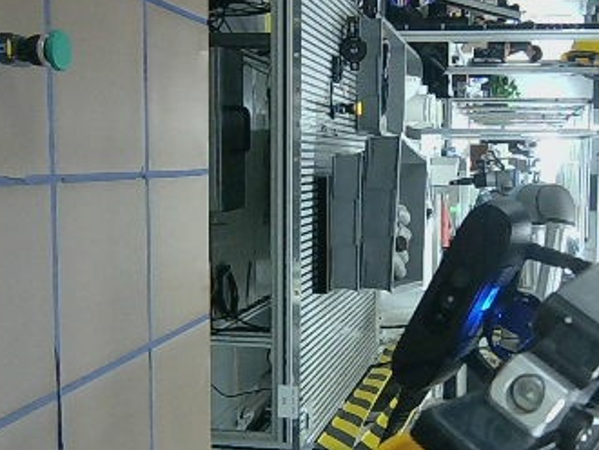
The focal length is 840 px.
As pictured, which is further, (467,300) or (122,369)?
(122,369)

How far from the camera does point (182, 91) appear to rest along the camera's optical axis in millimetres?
1258

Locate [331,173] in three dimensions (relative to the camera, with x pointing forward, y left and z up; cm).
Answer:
(212.2, -8.1, 13.0)

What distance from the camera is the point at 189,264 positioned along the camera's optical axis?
1321mm

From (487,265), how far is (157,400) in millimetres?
939

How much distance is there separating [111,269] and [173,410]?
0.285 m

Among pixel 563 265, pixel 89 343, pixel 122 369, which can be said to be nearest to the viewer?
pixel 563 265

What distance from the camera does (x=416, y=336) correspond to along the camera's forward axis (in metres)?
0.361

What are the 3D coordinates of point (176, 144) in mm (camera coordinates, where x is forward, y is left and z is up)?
(1248, 176, 117)

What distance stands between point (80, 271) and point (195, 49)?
0.444m

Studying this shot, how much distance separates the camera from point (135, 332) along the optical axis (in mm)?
1148

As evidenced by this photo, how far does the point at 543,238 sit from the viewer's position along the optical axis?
447 millimetres

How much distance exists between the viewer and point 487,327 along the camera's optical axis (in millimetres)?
344

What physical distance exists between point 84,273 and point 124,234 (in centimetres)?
10.8

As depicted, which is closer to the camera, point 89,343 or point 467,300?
point 467,300

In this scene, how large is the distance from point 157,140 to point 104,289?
230 mm

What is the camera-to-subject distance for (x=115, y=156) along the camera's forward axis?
3.558 ft

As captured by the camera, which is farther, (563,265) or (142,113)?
(142,113)

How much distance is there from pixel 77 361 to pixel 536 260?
76.9cm

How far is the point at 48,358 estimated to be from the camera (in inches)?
37.49

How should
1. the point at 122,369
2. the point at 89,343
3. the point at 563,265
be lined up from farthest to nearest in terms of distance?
the point at 122,369, the point at 89,343, the point at 563,265

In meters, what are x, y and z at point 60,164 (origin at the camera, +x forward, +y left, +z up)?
(0.959, 0.261, 0.067)

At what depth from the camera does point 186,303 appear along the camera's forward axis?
4.294 feet
